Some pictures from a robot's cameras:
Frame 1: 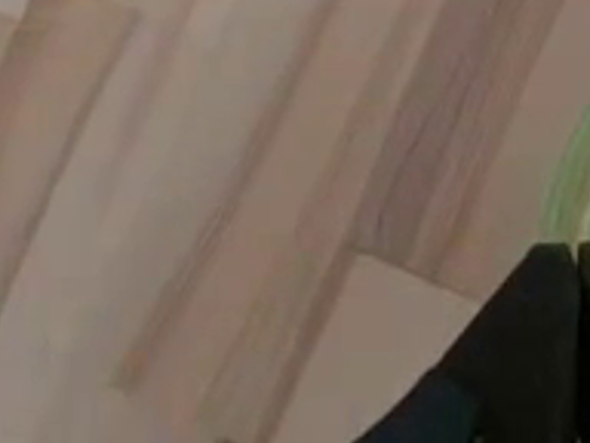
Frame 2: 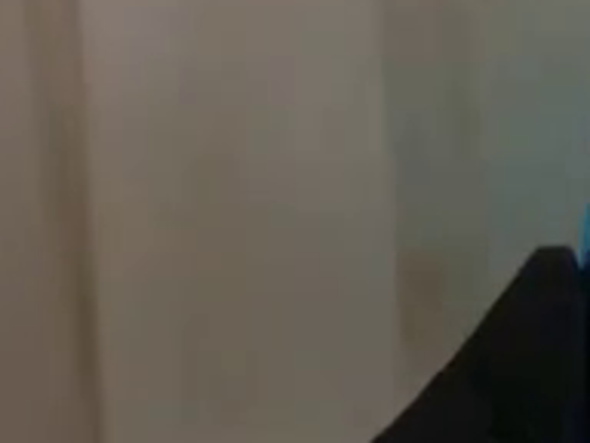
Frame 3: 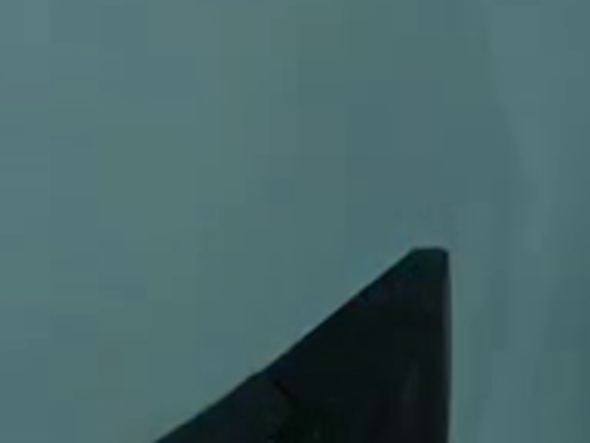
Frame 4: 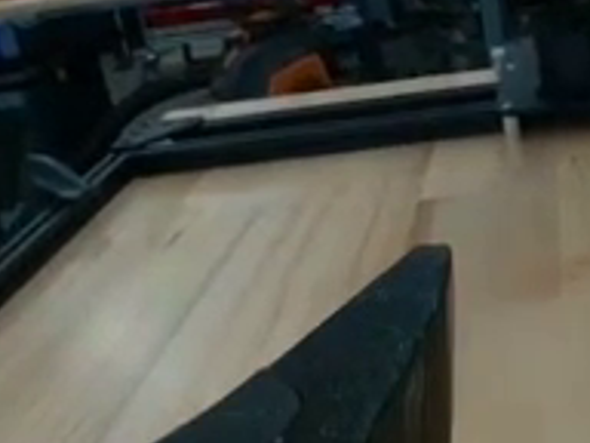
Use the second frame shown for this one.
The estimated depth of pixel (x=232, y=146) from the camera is 0.167m.
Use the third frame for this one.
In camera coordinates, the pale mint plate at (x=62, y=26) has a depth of 0.150m.
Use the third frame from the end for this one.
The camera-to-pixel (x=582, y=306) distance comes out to 0.087m.
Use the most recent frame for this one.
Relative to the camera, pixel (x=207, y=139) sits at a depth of 0.839m.
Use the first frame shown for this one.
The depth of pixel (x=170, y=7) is 0.244m.
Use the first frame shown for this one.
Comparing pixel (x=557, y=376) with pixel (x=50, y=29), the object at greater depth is pixel (x=50, y=29).
